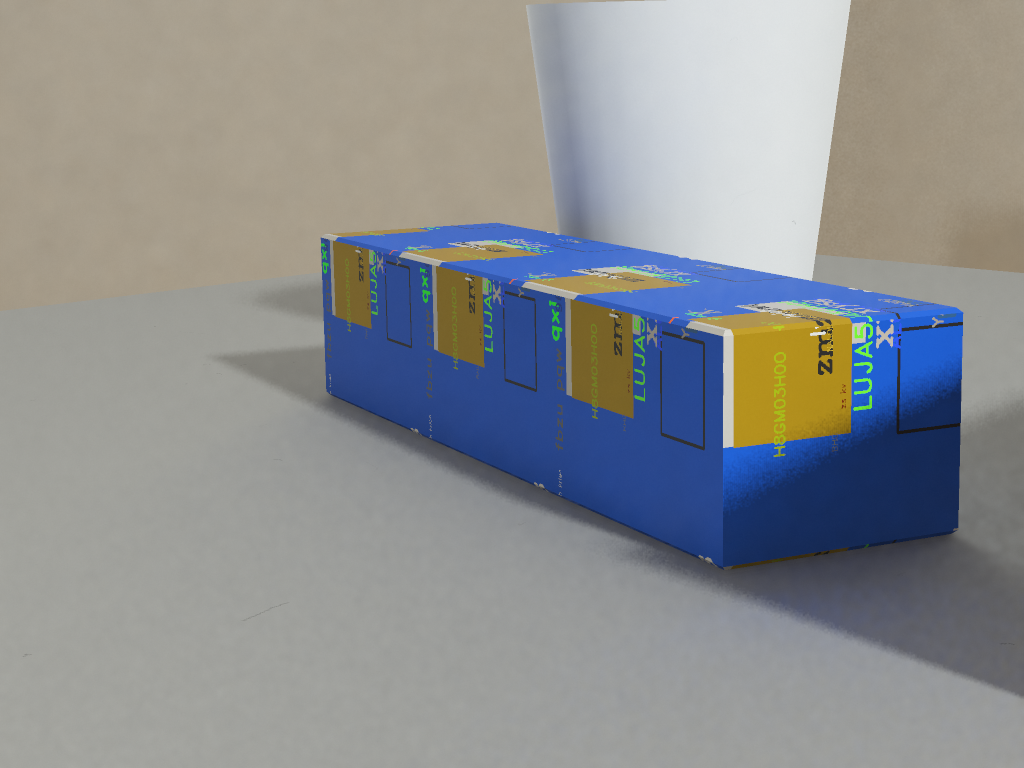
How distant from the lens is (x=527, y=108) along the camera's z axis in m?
3.08

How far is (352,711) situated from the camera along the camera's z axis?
243 millimetres

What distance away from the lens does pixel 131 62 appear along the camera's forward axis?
2923mm

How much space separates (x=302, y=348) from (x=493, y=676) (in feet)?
0.92

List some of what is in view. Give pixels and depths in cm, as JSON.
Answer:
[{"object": "cup", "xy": [692, 124], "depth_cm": 42.9}]

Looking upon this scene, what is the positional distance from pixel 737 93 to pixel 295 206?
2.63 m

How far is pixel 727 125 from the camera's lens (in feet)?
1.41

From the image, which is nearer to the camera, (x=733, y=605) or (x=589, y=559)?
(x=733, y=605)

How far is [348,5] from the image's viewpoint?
2983mm

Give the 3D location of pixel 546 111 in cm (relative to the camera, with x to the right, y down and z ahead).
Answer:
(0.8, -6.4, 45.4)

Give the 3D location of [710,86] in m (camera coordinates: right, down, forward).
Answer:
(0.044, -0.065, 0.426)

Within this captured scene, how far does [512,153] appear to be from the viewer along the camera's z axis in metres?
3.08

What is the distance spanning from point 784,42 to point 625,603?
0.18 m

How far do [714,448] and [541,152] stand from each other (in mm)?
2817

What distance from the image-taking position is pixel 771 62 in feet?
1.40

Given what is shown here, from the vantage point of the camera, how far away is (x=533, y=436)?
358mm

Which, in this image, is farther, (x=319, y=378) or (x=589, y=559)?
(x=319, y=378)

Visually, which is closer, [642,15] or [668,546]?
[668,546]
